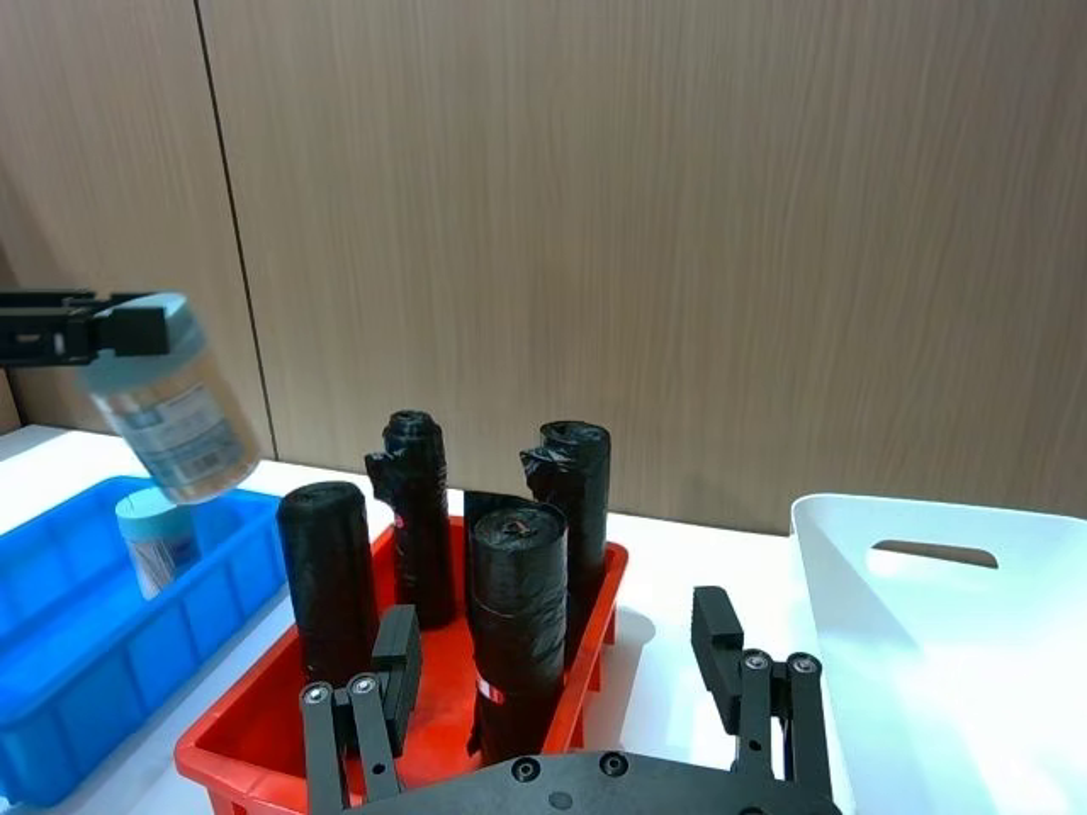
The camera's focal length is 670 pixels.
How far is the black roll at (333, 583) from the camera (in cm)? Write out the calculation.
Real size ≈ 4.2 cm
Edges: (290, 589), (373, 579)
Size in the image = √((373 - 290)² + (589 - 579)²) = 84 px
Depth = focal length · real size / size in the image = 670 · 4.2 / 84 = 33.5 cm
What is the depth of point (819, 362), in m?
0.549
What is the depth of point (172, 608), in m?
0.429
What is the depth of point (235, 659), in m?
0.470
